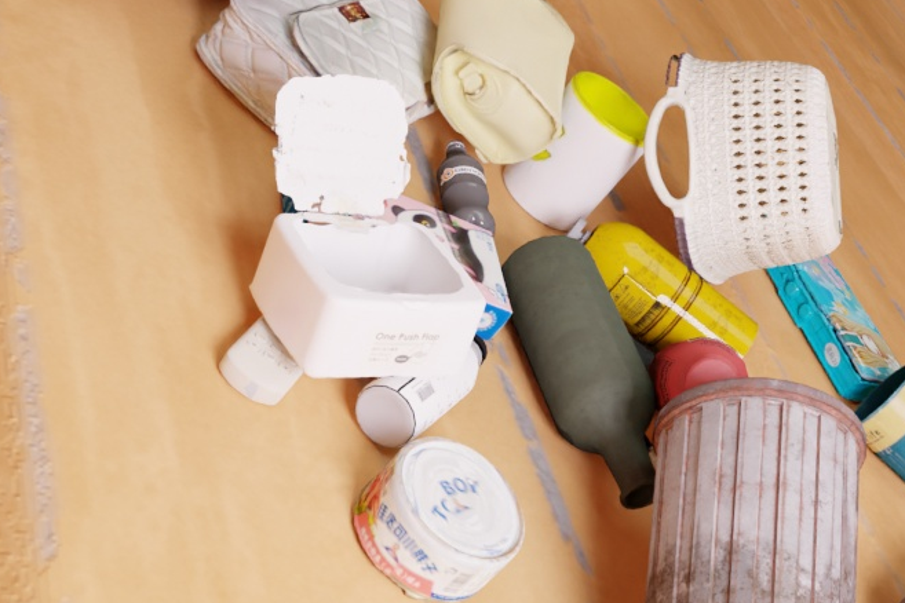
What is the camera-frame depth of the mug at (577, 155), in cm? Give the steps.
Edge pixels: (626, 91), (533, 218)
Actual span parallel to the image plane ≈ 13.0 cm
Apparent span = sqrt((626 - 533)^2 + (218 - 91)^2) = 157 px
Focal length ≈ 1260 px
Depth = focal length * actual span / apparent span = 1260 * 13.0 / 157 = 104.3 cm
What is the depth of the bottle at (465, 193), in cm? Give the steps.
Edge pixels: (451, 140), (493, 235)
Actual span parallel to the image plane ≈ 7.8 cm
Apparent span = sqrt((493 - 451)^2 + (235 - 140)^2) = 104 px
Depth = focal length * actual span / apparent span = 1260 * 7.8 / 104 = 94.5 cm
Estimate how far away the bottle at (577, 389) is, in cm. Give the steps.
Edge pixels: (534, 238), (647, 505)
Actual span parallel to the image plane ≈ 19.7 cm
Apparent span = sqrt((647 - 534)^2 + (505 - 238)^2) = 290 px
Depth = focal length * actual span / apparent span = 1260 * 19.7 / 290 = 85.6 cm
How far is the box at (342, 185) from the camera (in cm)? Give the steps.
Edge pixels: (293, 77), (419, 375)
Actual span parallel to the image plane ≈ 18.8 cm
Apparent span = sqrt((419 - 293)^2 + (375 - 77)^2) = 324 px
Depth = focal length * actual span / apparent span = 1260 * 18.8 / 324 = 73.1 cm
